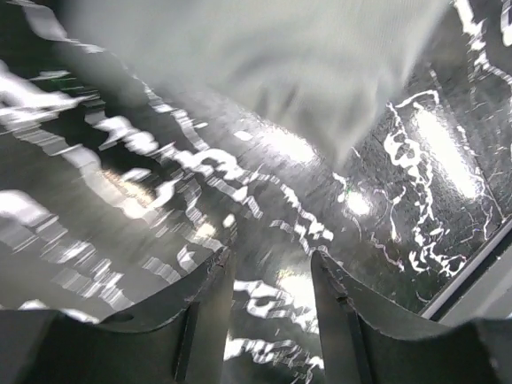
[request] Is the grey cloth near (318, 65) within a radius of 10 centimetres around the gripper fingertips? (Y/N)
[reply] N
